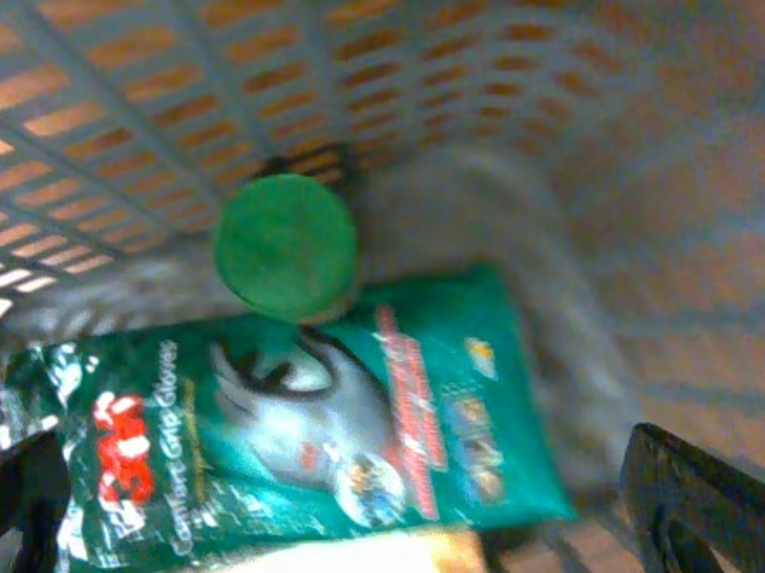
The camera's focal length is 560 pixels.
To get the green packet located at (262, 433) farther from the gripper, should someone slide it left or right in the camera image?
left
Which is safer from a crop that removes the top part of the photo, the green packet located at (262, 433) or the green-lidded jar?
the green packet
